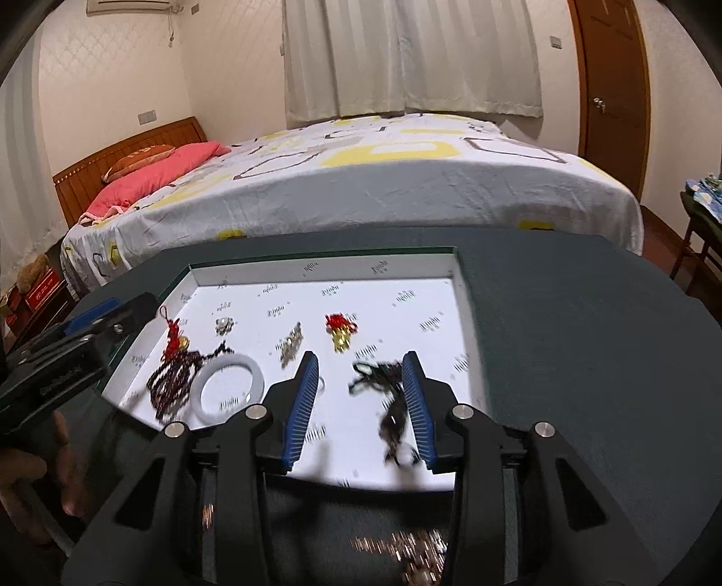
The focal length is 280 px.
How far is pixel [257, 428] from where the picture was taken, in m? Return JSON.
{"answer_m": 0.070}
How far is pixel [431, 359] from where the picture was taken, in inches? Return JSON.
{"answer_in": 7.9}
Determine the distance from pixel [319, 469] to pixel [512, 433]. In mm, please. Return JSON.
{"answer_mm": 124}
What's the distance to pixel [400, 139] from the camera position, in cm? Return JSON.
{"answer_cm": 61.8}
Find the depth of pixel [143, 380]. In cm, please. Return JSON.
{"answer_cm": 21.3}
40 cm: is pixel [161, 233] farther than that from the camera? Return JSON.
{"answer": true}
